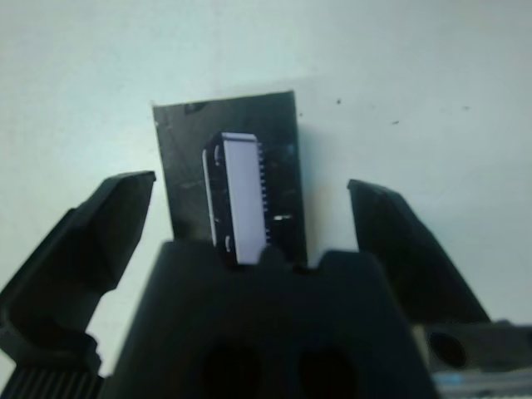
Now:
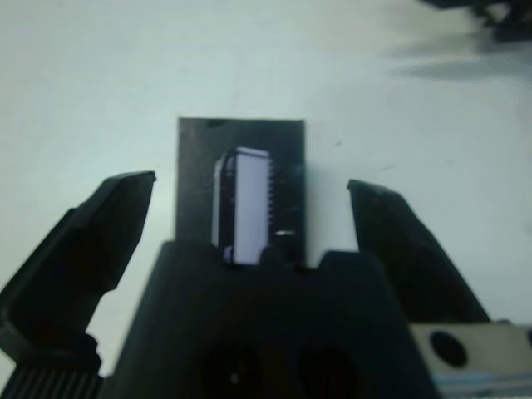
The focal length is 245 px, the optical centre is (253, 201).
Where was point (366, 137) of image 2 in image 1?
[370, 90]
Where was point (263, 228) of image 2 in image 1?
[259, 217]
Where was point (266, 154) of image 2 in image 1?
[254, 137]
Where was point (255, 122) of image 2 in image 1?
[238, 101]
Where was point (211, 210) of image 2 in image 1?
[204, 203]
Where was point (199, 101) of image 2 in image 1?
[178, 69]
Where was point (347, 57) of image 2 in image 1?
out of view
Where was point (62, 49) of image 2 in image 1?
[24, 28]
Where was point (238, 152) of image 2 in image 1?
[223, 139]
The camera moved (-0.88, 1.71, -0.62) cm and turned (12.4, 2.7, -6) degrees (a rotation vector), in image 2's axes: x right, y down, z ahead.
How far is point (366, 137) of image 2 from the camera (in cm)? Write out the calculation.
Same point in image 1: (370, 90)
Lens distortion: small
With the camera's turn undone = (370, 90) rotated by (-12.4, -2.7, 6) degrees = (357, 161)
Parallax in y = 161 - 137 = 24 px
Pixels from centre = 161 - 201 = -40 px
Depth = (focal length * move down - pixels from centre * move ahead) / parallax = (245 * 1.71 - (-40) * (-0.62)) / 24 = (418.95 - 24.8) / 24 = 394.15 / 24 = 16.4 cm
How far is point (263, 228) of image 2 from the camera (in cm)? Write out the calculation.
Same point in image 1: (259, 217)
Lens distortion: small
With the camera's turn undone = (259, 217) rotated by (-12.4, -2.7, 6) degrees = (243, 272)
Parallax in y = 272 - 228 = 44 px
Pixels from centre = 272 - 201 = 71 px
Depth = (focal length * move down - pixels from centre * move ahead) / parallax = (245 * 1.71 - 71 * (-0.62)) / 44 = (418.95 - (-44.02)) / 44 = 462.97 / 44 = 10.5 cm
